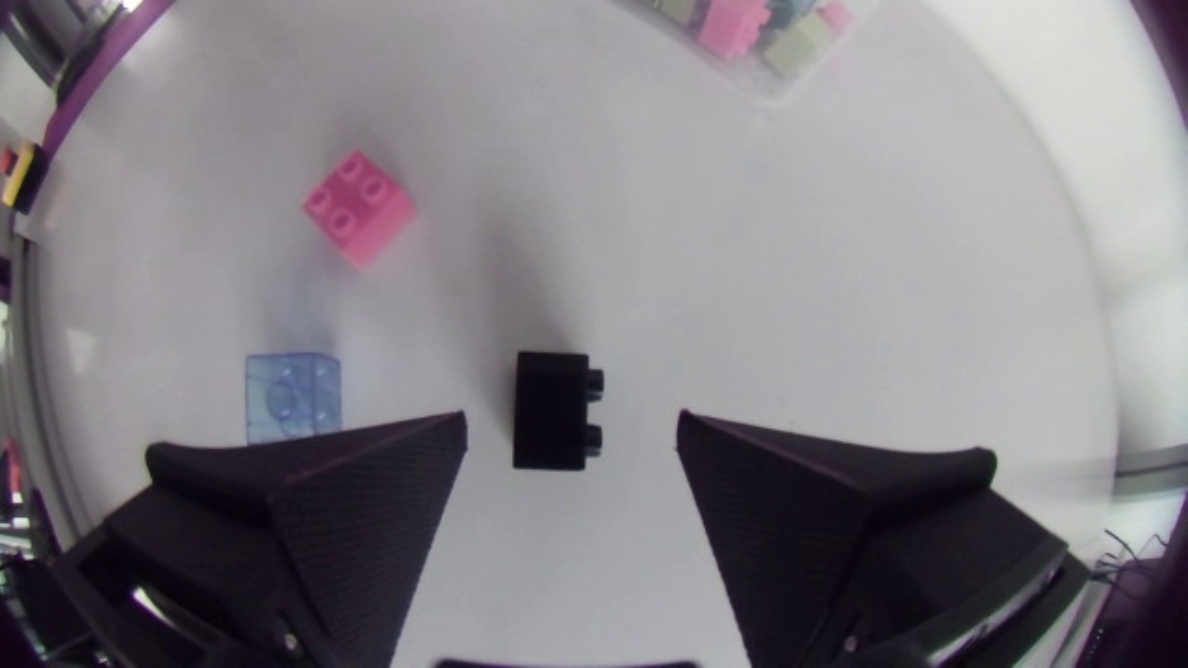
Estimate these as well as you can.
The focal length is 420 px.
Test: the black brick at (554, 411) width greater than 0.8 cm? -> yes
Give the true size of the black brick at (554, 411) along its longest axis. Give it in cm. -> 3.1
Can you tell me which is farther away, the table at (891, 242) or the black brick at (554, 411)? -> table
